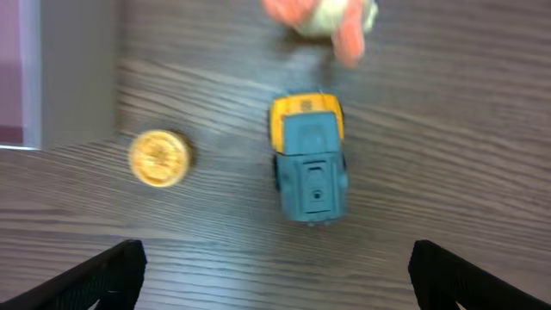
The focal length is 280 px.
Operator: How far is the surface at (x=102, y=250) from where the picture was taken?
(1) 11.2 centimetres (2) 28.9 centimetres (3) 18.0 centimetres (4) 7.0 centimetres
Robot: (2) 28.9 centimetres
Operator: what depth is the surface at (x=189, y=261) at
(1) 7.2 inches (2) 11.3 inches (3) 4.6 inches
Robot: (2) 11.3 inches
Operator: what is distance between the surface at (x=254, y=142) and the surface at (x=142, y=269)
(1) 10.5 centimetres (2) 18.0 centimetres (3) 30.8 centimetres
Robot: (2) 18.0 centimetres
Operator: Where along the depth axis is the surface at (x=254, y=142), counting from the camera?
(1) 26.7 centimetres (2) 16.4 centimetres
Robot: (1) 26.7 centimetres
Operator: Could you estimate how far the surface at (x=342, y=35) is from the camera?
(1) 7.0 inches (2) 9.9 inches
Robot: (1) 7.0 inches
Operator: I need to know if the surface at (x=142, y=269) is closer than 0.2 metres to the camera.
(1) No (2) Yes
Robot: (2) Yes
